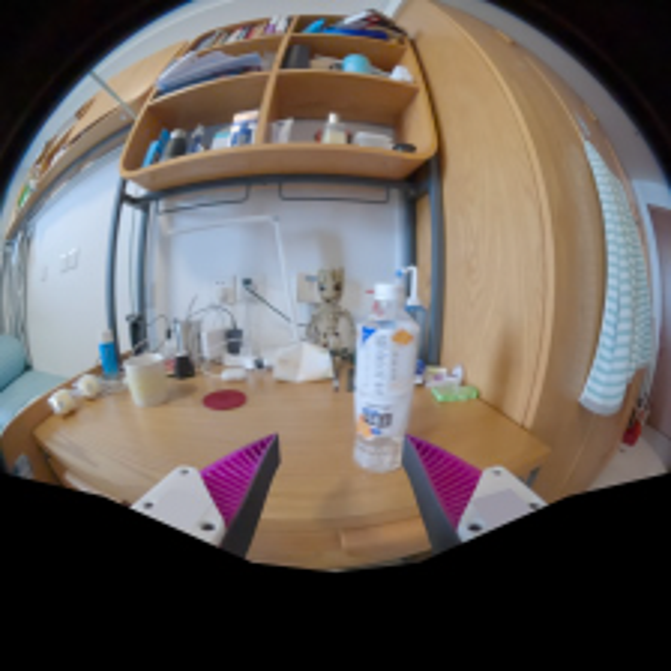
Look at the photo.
> distance from camera to pixel 280,256 (mm)? No need to be exact. Write numbers in words.
Seven hundred twenty-two millimetres.
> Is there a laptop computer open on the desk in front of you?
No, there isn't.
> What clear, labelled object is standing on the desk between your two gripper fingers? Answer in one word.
Bottle
> Looking at this photo, what's the depth of the wooden table at 181,450 (mm)? No need to be exact. Write numbers in words.
Two hundred seventy-seven millimetres.
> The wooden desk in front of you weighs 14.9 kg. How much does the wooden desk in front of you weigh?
The wooden desk weighs 14.9 kg.
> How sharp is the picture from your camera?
Somewhat blurry and low resolution.
